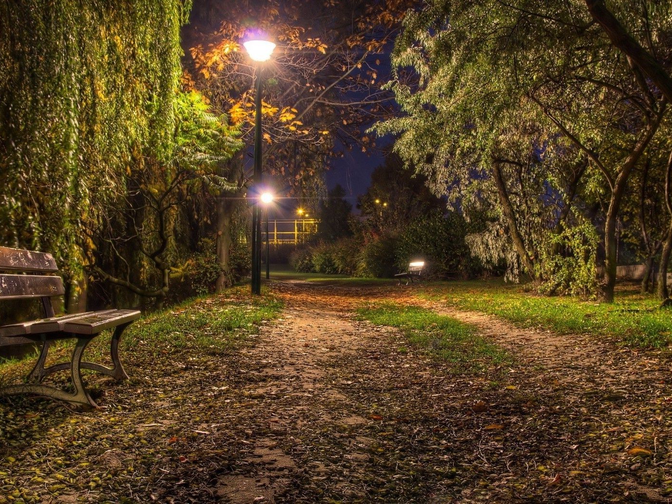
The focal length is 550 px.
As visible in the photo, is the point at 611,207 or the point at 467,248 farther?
the point at 467,248

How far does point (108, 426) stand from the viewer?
4.02 metres

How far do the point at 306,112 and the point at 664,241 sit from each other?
35.7 feet

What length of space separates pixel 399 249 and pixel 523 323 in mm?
17891

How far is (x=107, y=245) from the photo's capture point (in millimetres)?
12211

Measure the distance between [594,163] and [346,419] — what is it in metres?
11.0

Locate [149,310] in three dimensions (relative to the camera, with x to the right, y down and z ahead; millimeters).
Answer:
(-4696, 1465, 13979)

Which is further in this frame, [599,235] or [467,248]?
[467,248]

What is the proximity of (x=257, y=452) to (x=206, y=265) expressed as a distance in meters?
13.7

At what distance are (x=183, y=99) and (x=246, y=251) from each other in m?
11.4

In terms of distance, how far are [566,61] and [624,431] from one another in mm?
8175

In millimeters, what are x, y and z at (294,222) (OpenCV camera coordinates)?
(-4290, -3057, 57307)

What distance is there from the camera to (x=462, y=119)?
13274mm

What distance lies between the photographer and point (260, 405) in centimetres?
477

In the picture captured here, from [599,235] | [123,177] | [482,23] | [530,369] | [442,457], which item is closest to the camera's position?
[442,457]

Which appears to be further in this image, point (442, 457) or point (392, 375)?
point (392, 375)

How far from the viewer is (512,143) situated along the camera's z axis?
1503cm

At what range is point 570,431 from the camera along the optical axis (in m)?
3.96

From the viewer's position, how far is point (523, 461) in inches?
138

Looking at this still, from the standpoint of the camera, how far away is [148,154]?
10.8 meters

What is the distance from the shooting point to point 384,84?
1618cm

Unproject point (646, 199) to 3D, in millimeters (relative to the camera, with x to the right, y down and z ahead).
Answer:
(8176, -1372, 14415)

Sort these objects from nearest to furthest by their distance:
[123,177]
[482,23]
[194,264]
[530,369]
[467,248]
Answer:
[530,369]
[123,177]
[482,23]
[194,264]
[467,248]
